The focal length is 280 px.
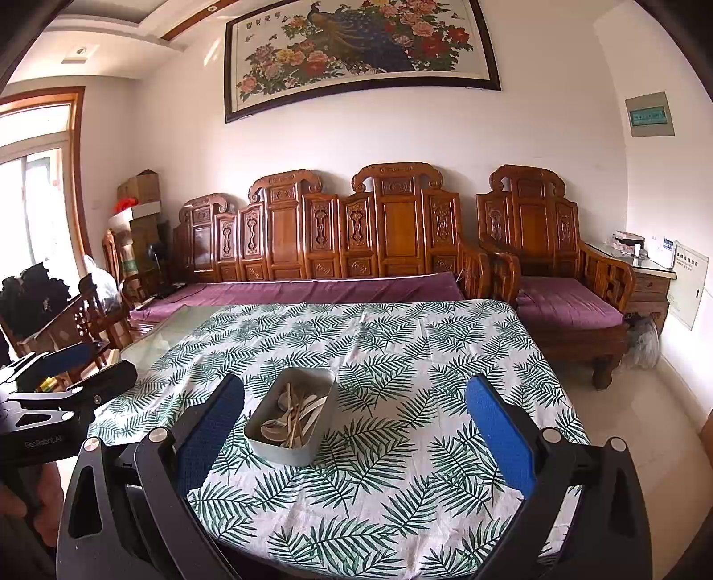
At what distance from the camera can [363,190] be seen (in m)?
1.499

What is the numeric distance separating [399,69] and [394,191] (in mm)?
797

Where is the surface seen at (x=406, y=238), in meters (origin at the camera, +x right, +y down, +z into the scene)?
(0.286, -0.353, 1.492)

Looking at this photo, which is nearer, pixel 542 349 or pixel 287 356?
pixel 287 356

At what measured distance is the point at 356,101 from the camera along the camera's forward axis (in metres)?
1.326

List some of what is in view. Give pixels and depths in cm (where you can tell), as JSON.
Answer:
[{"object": "armchair", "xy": [553, 250], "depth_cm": 129.5}, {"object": "cloth", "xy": [401, 357], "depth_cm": 65.0}, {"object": "flower painting", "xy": [361, 49]}, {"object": "utensils", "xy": [297, 413], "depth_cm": 47.7}]

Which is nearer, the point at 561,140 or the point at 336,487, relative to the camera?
the point at 336,487

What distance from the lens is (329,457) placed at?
404 mm

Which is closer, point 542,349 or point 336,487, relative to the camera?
point 336,487

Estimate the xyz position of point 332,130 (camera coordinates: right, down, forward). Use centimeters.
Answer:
(-13.4, -103.0, 142.3)

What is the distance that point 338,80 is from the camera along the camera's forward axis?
126.8cm

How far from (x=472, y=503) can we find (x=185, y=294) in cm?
189.5

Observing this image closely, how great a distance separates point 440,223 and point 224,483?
148.7 centimetres

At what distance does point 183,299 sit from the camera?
1542 millimetres

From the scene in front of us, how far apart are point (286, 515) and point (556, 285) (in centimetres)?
149.4

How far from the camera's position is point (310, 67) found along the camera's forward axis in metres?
1.245

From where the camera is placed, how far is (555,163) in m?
1.196

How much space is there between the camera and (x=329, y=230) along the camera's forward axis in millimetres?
1578
